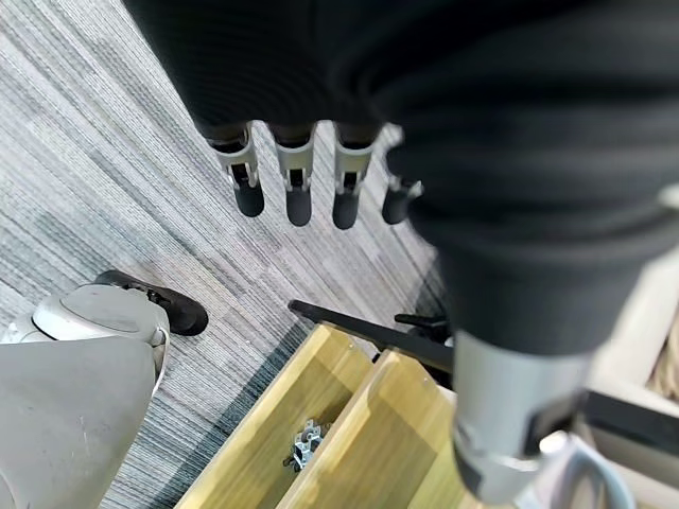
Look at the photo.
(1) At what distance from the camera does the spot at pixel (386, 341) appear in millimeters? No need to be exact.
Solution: 436 mm
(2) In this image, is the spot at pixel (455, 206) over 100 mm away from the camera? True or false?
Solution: False
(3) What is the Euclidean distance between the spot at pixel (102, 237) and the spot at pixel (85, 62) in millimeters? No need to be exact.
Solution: 256 mm
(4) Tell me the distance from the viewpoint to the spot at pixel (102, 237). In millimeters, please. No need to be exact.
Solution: 506 mm
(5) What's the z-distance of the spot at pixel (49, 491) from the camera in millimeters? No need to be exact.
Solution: 141 mm
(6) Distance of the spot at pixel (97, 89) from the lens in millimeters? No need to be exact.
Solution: 486 mm
